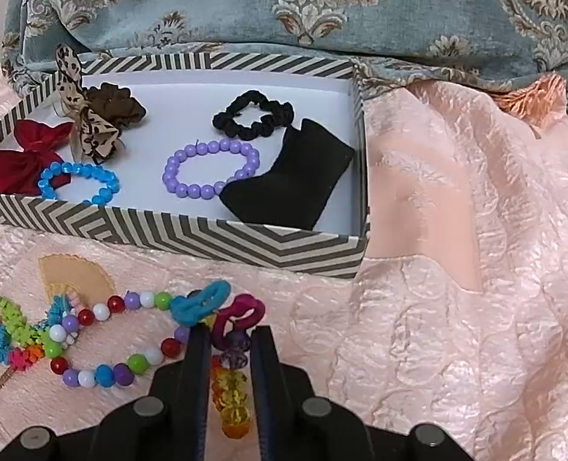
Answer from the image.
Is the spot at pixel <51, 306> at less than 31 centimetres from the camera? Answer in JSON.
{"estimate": true}

